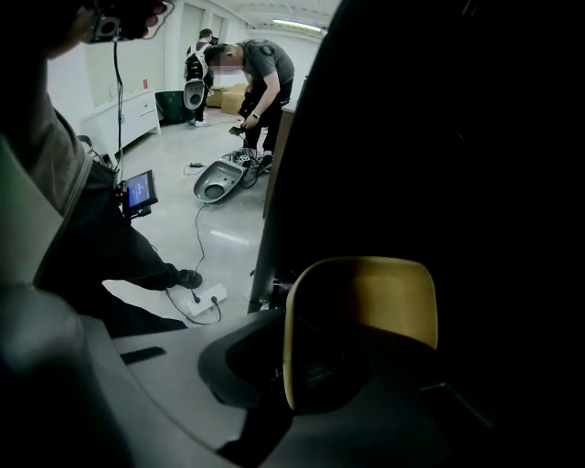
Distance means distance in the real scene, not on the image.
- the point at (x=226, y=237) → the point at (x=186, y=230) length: 0.32 meters
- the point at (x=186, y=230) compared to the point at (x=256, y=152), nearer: the point at (x=186, y=230)
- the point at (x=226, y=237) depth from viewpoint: 0.92 meters
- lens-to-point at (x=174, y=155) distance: 1.21 meters
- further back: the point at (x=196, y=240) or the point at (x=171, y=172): the point at (x=171, y=172)
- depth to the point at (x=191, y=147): 1.34 meters
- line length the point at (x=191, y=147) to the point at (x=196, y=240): 1.40 meters
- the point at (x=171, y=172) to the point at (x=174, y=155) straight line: 0.36 meters
